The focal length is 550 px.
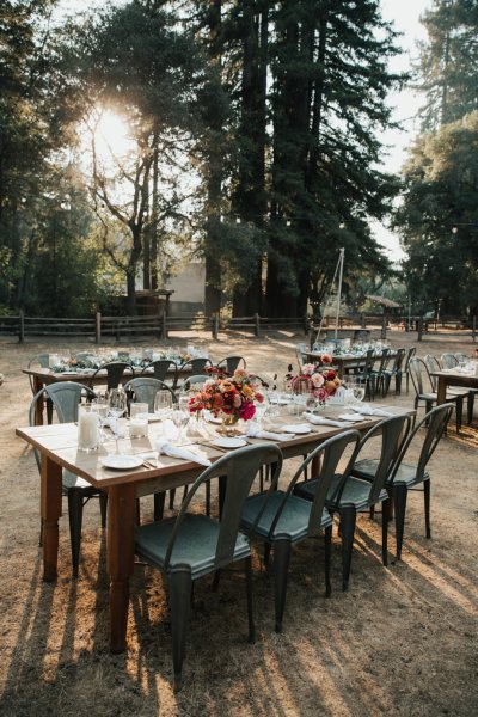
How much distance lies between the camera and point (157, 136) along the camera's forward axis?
21.0 m

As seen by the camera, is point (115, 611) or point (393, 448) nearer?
point (115, 611)

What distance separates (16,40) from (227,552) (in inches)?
897

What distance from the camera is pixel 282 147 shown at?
2448cm

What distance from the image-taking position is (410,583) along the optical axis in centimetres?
353

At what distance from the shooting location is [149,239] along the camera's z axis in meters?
23.0

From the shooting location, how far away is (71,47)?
1903 cm

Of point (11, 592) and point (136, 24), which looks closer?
point (11, 592)

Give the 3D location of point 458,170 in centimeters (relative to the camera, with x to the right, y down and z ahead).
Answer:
(1271, -1091, 3169)

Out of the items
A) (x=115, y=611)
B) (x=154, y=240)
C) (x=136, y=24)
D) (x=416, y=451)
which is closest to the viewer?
(x=115, y=611)

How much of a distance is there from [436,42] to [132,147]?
35.3 m

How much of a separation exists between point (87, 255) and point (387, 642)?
21.2 m

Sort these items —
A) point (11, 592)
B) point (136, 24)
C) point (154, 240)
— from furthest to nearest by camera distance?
point (154, 240) → point (136, 24) → point (11, 592)

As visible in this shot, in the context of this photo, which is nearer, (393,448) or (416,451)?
(393,448)

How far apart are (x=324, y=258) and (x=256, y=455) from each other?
23795 millimetres

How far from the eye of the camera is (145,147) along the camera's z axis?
69.6 feet

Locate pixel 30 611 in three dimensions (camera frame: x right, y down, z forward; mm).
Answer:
(-1168, 1415, 3062)

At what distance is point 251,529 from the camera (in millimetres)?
3098

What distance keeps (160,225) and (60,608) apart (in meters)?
21.2

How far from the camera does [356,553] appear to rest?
3.95m

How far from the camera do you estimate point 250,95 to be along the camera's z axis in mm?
25906

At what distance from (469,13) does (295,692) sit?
47662 mm

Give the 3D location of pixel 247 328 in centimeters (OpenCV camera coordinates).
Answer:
(41, -141, 2522)
